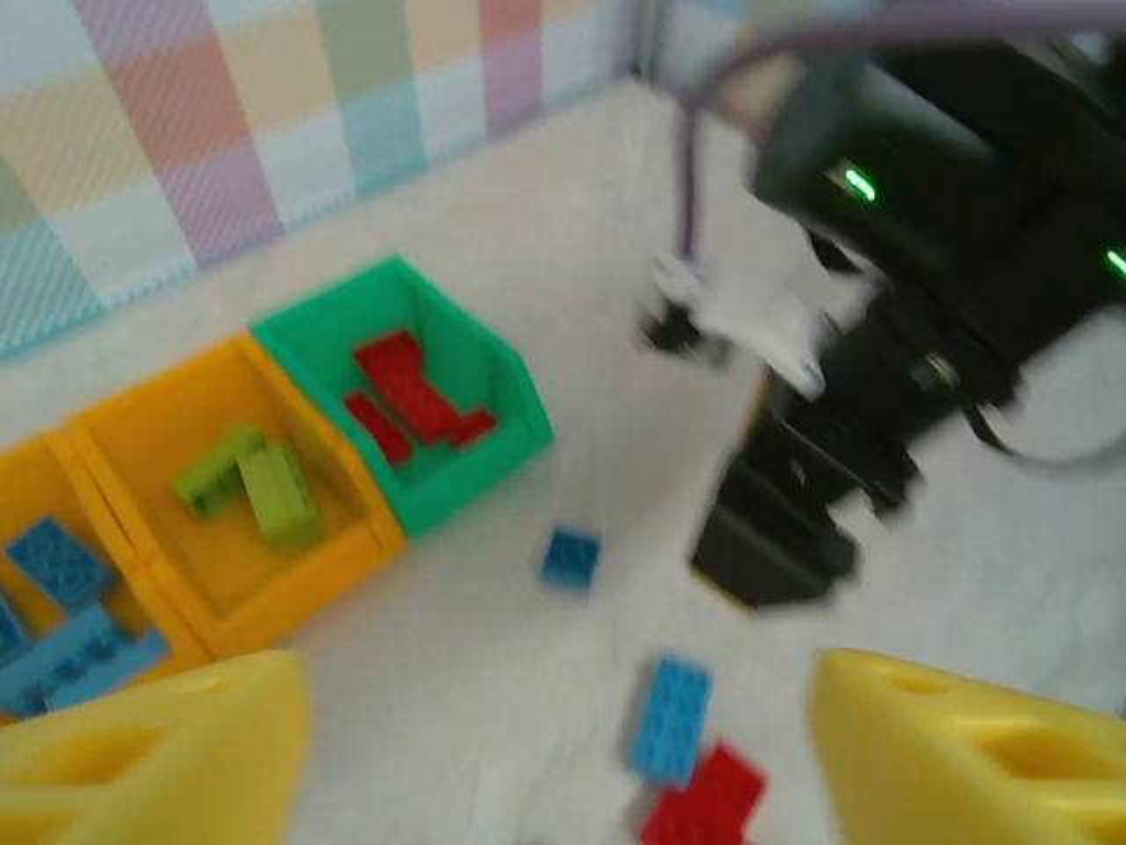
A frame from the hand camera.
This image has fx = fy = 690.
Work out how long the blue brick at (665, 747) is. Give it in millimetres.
About 66 mm.
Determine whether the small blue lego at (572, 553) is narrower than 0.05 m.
Yep.
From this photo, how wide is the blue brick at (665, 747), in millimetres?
It's about 31 mm across.
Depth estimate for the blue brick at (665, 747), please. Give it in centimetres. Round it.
The depth is 36 cm.
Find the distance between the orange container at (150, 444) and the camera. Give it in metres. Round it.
0.45 m from the camera.
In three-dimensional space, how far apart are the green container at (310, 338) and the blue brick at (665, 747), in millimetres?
My estimate is 351 mm.
